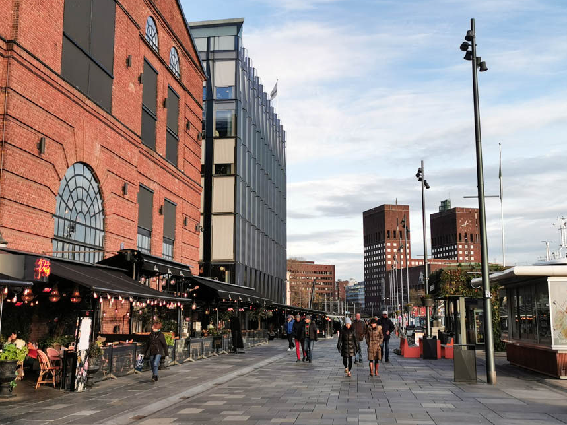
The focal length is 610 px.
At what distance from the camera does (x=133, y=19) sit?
2561cm

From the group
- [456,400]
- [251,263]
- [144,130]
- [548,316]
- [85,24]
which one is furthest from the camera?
[251,263]

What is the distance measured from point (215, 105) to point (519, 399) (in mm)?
39837

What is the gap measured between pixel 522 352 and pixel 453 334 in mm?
8173

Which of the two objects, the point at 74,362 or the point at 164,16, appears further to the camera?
the point at 164,16

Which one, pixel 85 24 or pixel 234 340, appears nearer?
pixel 85 24

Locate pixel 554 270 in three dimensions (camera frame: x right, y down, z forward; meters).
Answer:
(7.39, 1.60, 16.50)

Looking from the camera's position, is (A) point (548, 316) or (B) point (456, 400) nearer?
(B) point (456, 400)

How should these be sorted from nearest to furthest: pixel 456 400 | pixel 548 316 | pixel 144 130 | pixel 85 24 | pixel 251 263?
pixel 456 400
pixel 548 316
pixel 85 24
pixel 144 130
pixel 251 263

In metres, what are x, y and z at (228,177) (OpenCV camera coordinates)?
(-4.44, -2.78, 48.46)

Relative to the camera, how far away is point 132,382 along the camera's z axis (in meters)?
16.6

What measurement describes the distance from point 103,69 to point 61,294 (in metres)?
9.68

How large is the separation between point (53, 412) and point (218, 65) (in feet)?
135

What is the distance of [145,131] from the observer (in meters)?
27.7

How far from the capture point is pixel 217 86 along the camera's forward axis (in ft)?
162

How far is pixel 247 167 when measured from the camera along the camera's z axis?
51.9m

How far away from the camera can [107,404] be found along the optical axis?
12.7 meters

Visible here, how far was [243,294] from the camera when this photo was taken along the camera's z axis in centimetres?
3307

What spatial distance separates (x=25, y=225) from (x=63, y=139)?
12.4 feet

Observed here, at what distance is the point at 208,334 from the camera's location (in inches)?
1190

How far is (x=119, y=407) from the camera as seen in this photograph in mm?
12219

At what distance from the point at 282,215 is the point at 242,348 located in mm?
40865

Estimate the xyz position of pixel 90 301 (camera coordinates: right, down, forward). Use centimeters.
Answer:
(-602, 279, 1899)
